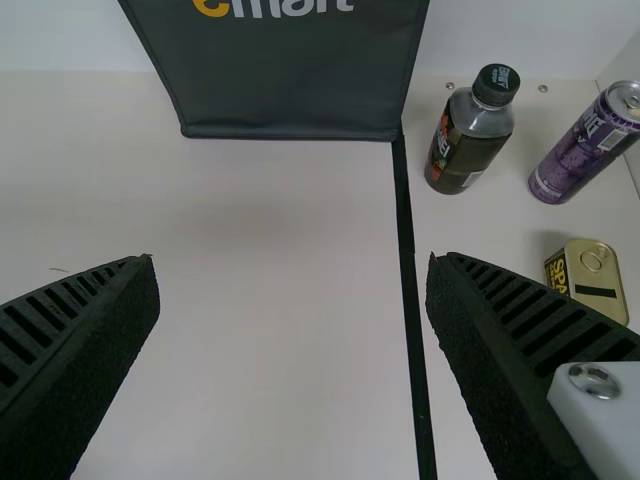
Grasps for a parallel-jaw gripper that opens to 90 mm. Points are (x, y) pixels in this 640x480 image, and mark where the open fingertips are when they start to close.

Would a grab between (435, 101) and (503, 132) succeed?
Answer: No

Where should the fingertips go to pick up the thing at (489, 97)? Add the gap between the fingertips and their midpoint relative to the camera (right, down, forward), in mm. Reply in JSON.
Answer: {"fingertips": [[444, 97], [531, 114]], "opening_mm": 87, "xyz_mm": [167, -134, 391]}

